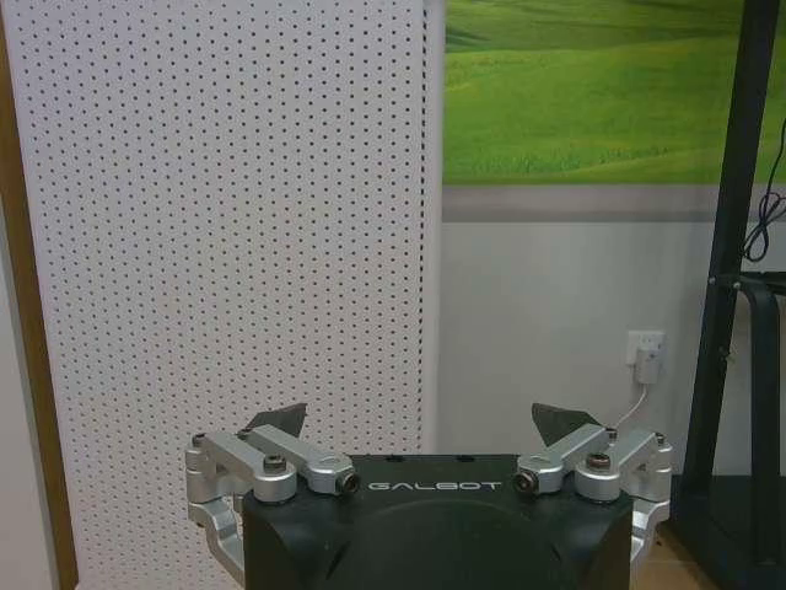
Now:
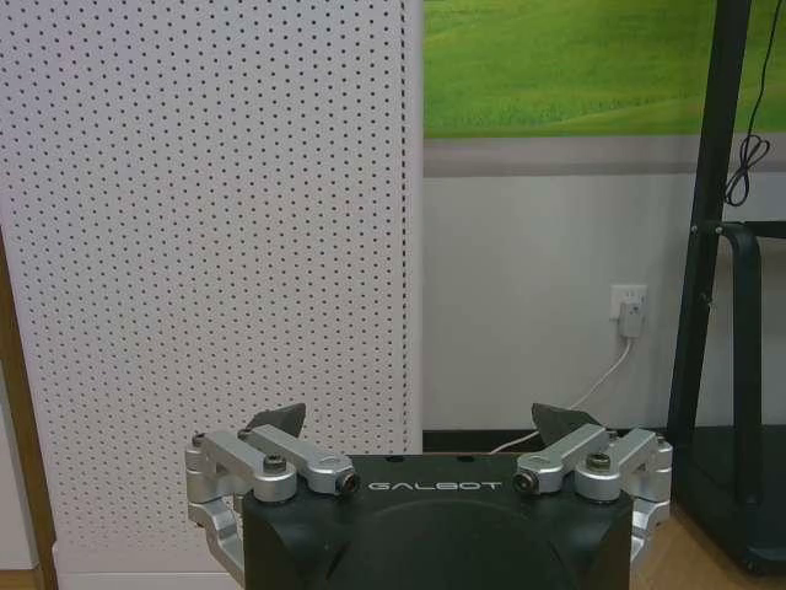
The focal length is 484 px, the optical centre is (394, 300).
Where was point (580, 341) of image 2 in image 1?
[595, 386]
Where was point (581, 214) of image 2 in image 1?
[598, 261]
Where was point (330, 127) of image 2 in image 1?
[351, 198]
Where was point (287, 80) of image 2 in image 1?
[311, 154]
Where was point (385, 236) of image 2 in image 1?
[401, 303]
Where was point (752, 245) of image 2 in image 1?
[770, 302]
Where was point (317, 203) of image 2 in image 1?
[337, 270]
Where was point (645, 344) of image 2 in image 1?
[661, 391]
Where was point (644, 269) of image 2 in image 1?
[661, 317]
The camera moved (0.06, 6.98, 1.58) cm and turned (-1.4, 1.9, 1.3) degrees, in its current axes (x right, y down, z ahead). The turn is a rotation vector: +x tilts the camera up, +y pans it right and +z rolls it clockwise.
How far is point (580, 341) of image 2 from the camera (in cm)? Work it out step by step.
In image 1: (595, 386)
Lens distortion: small
With the camera's turn undone = (595, 386) rotated by (1.4, -1.9, -1.3) degrees = (577, 368)
Disparity in y = 368 − 341 = 27 px
Pixels from centre = 368 − 300 = 68 px
Depth = (focal length × move down − pixels from centre × move ahead) / disparity = (484 × 6.98 − 68 × 1.58) / 27 = (3378.32 − 107.44) / 27 = 3270.88 / 27 = 121.1 cm
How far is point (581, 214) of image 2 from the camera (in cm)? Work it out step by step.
In image 1: (598, 261)
Lens distortion: small
With the camera's turn undone = (598, 261) rotated by (1.4, -1.9, -1.3) degrees = (579, 245)
Disparity in y = 245 − 214 = 31 px
Pixels from centre = 245 − 300 = -55 px
Depth = (focal length × move down − pixels from centre × move ahead) / disparity = (484 × 6.98 − (-55) × 1.58) / 31 = (3378.32 − (-86.9)) / 31 = 3465.22 / 31 = 111.8 cm
